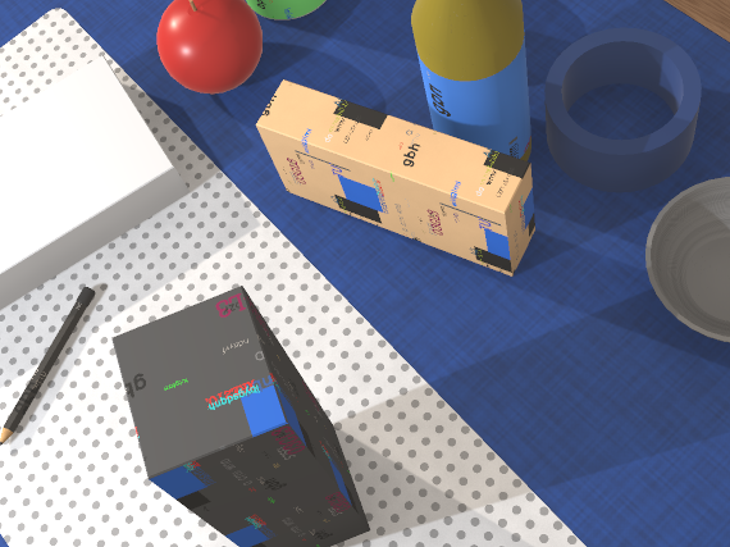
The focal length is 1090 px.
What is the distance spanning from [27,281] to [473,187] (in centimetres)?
32.5

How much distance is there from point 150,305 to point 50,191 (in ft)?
0.353

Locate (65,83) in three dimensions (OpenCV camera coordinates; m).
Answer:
(-0.220, -0.139, 0.796)

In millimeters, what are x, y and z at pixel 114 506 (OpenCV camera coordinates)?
(-159, 148, 689)

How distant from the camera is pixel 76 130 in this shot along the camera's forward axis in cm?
77.6

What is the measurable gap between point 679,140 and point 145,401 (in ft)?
1.266

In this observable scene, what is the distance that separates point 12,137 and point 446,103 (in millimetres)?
328

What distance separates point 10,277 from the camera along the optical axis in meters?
0.744

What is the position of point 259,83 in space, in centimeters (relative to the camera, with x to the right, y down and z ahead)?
(-7.9, -14.2, 81.2)

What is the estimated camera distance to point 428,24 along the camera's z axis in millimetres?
613

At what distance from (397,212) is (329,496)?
210mm

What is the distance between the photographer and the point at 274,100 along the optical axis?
2.280 feet

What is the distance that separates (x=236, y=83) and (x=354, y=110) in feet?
0.465

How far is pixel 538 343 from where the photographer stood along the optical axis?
68.7cm

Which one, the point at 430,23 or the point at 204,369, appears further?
the point at 430,23

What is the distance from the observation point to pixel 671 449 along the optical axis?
64.5 centimetres

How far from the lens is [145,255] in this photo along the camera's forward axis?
2.509 feet

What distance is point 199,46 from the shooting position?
75.7 cm

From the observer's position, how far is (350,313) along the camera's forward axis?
71.8 cm
